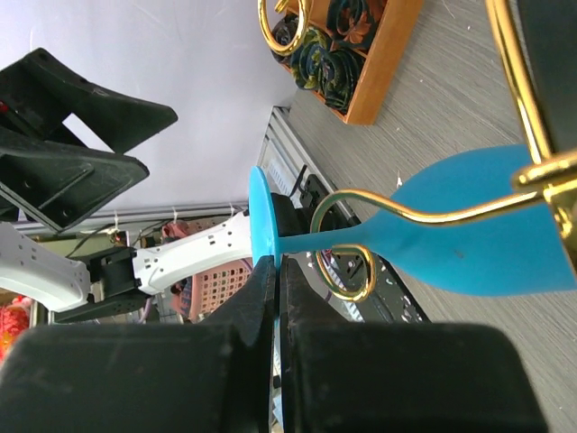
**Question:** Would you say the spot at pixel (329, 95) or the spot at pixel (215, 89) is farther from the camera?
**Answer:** the spot at pixel (215, 89)

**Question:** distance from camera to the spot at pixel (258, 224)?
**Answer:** 17.3 centimetres

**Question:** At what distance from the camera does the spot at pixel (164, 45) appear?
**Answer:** 60.6 centimetres

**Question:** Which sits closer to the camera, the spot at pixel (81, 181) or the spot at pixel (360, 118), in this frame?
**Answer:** the spot at pixel (81, 181)

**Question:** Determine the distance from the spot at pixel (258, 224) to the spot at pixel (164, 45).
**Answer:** 56.3 centimetres

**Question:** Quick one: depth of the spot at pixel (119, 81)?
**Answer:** 62.0 centimetres

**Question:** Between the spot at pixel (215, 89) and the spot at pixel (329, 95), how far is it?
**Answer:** 30.4 centimetres

